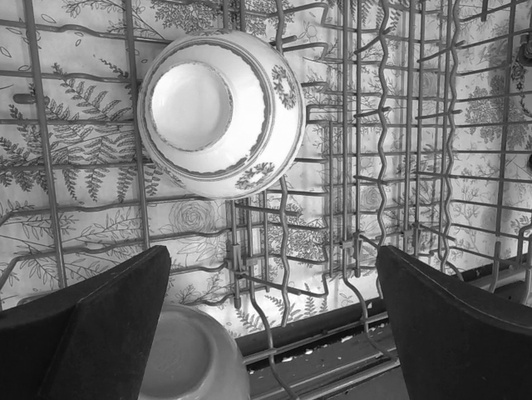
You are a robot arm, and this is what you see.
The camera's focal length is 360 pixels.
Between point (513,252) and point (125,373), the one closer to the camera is point (125,373).
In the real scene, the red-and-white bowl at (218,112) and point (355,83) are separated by 0.202 metres, point to point.
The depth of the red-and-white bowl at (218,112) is 0.191 metres.
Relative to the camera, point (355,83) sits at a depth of 0.345 metres.
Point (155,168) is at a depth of 0.272 metres.
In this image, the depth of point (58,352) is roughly 0.075 metres.
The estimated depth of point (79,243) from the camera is 0.256 metres.
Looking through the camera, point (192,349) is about 0.208 metres away.
